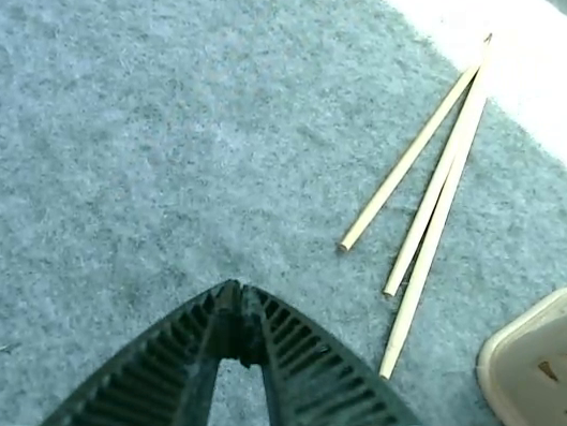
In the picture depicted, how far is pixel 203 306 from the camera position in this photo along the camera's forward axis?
0.387 feet

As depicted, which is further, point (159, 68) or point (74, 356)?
point (159, 68)

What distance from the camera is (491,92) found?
0.26 m

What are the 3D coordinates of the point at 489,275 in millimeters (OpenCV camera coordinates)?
(87, 26, 207)

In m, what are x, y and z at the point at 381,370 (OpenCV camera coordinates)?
(0.035, 0.057, 0.178)

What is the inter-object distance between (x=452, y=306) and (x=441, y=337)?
0.58 inches

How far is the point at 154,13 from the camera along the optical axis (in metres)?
0.25

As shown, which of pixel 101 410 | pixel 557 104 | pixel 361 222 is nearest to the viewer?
pixel 101 410

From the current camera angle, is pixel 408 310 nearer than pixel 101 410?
No

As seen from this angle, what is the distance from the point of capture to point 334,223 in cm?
20.7

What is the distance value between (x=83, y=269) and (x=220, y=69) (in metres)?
0.12

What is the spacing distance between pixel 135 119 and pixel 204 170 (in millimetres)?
41

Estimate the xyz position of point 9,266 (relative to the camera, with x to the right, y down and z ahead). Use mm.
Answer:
(-100, 19, 175)

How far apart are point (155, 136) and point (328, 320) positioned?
10.9 centimetres

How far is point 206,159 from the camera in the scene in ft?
0.69

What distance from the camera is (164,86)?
228mm

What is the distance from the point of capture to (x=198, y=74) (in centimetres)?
23.5

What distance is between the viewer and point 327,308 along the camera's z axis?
0.19 metres

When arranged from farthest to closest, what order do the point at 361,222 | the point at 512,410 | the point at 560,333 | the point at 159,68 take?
the point at 159,68 > the point at 361,222 > the point at 512,410 > the point at 560,333

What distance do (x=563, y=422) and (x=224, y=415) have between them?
0.354 ft

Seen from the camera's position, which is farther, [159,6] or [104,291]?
[159,6]

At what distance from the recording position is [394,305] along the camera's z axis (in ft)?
0.64

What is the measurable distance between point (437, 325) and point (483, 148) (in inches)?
3.91
